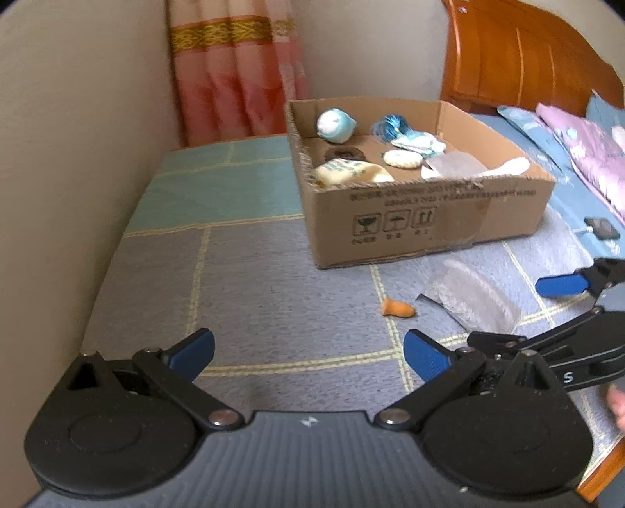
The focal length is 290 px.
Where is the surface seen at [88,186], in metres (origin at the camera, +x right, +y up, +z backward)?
(-0.237, 0.081, -0.236)

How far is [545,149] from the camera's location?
2.303ft

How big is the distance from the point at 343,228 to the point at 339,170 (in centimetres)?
7.0

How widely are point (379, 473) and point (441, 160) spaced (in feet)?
1.095

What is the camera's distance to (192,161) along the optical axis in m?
0.384

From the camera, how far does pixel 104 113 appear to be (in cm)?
25.7

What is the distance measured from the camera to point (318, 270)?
0.787 ft

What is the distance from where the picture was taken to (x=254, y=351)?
19.1 centimetres

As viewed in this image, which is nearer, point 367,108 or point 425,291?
point 425,291

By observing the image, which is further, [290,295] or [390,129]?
[390,129]

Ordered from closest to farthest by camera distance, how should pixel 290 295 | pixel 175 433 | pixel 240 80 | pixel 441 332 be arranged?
pixel 175 433, pixel 441 332, pixel 290 295, pixel 240 80

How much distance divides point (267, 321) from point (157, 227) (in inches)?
6.93

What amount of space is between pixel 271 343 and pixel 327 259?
7.9cm

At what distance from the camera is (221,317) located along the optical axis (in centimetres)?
21.1

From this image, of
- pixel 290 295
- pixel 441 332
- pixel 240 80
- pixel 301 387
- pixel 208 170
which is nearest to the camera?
pixel 301 387

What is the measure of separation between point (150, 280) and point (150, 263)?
0.071ft

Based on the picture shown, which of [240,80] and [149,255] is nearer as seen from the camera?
[149,255]

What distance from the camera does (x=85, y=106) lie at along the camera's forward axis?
21.5 centimetres

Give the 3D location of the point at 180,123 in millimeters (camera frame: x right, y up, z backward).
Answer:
(-312, 336, -596)

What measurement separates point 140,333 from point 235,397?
0.097 meters

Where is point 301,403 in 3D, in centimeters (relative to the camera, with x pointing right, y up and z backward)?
(-0.5, -8.8, -16.6)

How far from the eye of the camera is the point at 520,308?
0.668ft

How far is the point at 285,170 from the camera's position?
0.353m
